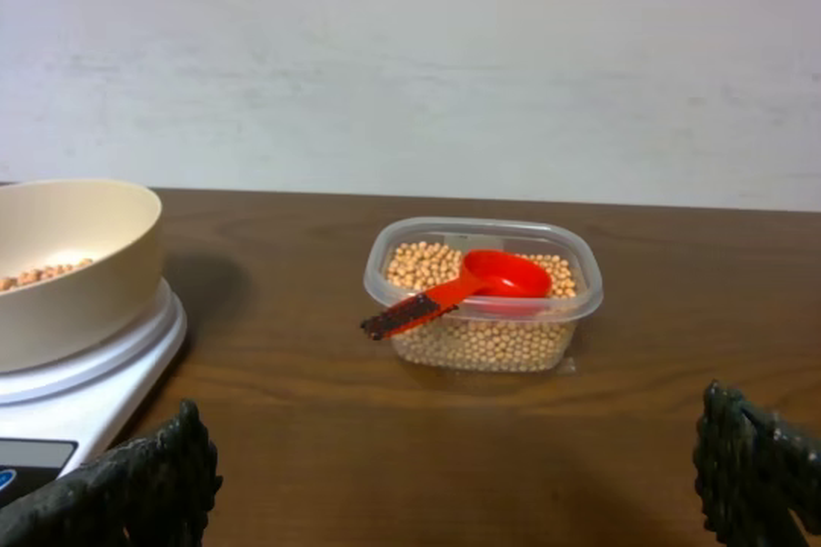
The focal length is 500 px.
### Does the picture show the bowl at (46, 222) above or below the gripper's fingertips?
In the picture, the bowl at (46, 222) is above the gripper's fingertips.

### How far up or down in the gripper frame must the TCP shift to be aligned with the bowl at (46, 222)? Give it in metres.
The up/down move of the end effector in its own frame that lines it up with the bowl at (46, 222) is 0.05 m down.

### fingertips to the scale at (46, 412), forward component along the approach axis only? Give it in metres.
The forward offset of the scale from the gripper's fingertips along the approach axis is 0.15 m.

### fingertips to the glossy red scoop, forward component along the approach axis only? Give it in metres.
The forward offset of the glossy red scoop from the gripper's fingertips along the approach axis is 0.25 m.

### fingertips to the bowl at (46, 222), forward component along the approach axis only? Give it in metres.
The forward offset of the bowl at (46, 222) from the gripper's fingertips along the approach axis is 0.27 m.

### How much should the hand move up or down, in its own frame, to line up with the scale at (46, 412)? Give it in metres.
The up/down offset of the scale at (46, 412) from the tool axis, in the gripper's own frame, is 0.12 m down.

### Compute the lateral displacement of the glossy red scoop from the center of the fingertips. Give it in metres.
The lateral move that lines the hand up with the glossy red scoop is 0.04 m to the right.

